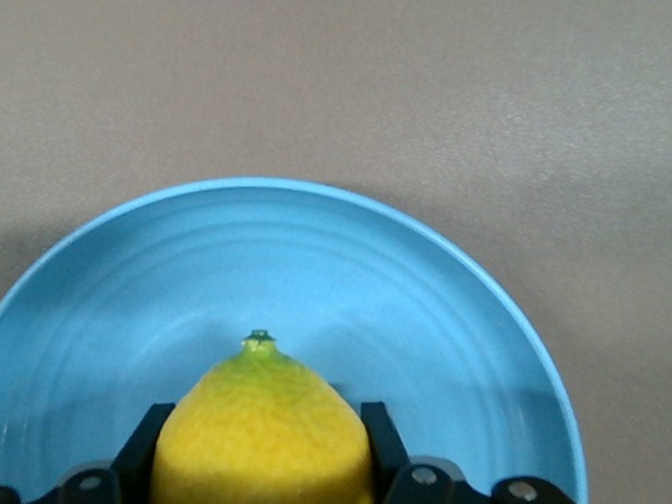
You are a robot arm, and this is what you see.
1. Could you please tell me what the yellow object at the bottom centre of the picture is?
It is a lemon with a greenish tip.
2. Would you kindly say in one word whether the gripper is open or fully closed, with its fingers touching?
Open
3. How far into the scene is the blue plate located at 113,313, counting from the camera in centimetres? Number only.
16.8
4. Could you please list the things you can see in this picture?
I can see a yellow lemon, a blue plate, black gripper fingers and a plain greyish-brown surface.
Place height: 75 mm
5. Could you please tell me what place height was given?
75 mm
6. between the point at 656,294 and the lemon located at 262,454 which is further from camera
point at 656,294
